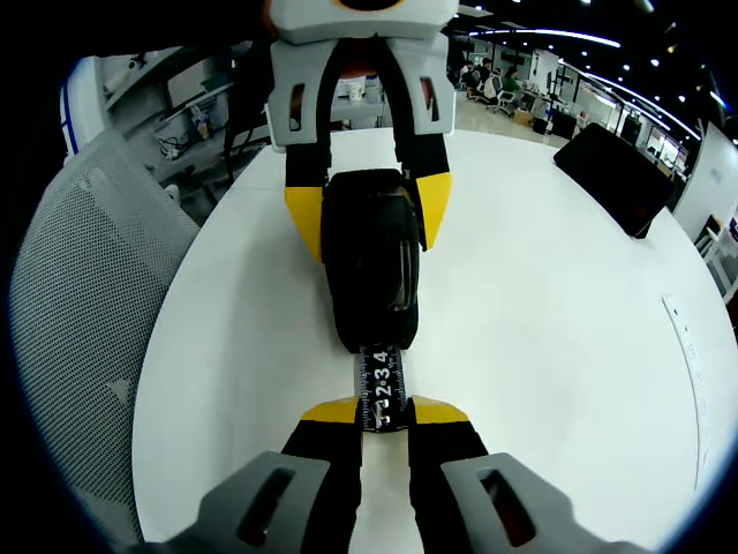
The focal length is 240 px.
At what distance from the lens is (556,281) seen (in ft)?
0.565

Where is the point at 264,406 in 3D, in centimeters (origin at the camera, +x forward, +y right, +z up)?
(12.3, -6.8, -7.5)

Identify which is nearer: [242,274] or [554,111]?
[242,274]

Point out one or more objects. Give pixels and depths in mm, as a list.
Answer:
- blade (379, 372): 122 mm

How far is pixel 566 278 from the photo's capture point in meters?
0.173

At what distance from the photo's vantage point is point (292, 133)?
3.97 inches

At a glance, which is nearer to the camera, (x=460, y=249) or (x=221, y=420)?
(x=221, y=420)

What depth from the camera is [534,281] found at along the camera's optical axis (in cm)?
17.3

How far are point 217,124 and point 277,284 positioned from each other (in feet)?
4.308

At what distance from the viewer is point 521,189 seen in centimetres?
26.4

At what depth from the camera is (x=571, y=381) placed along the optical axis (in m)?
0.119

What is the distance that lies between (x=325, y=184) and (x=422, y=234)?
6.1 centimetres

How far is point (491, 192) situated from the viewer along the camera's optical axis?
0.840 ft

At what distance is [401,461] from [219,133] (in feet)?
4.792

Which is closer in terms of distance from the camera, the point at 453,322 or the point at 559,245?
the point at 453,322

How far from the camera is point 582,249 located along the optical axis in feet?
0.644

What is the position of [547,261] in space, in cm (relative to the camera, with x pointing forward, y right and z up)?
(18.6, 15.5, 2.0)

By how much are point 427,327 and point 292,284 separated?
105 millimetres
